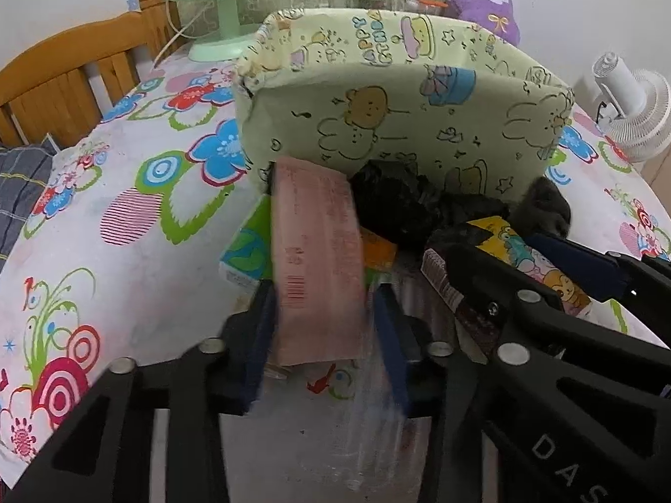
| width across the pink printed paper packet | 0.04 m. |
